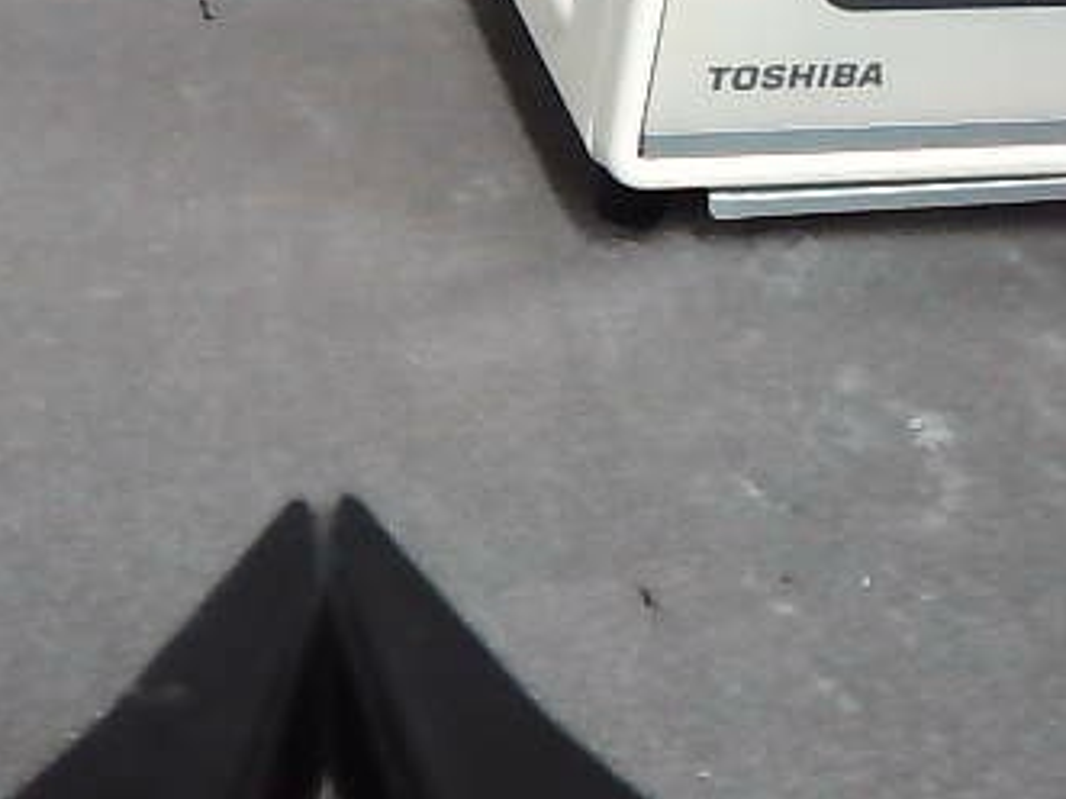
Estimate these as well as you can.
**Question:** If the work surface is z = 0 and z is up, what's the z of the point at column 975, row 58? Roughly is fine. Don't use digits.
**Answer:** Six centimetres.

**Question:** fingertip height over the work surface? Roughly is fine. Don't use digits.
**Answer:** Twelve centimetres.

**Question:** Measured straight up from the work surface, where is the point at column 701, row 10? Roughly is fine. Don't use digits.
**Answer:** Seven centimetres.

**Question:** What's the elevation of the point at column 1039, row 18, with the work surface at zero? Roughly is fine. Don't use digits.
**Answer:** Seven centimetres.

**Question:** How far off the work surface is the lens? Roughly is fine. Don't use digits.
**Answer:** Twenty-one centimetres.

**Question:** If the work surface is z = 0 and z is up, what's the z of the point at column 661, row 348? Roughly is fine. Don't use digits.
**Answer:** Zero centimetres.

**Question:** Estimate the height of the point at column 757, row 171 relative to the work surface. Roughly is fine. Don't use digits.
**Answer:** Three centimetres.

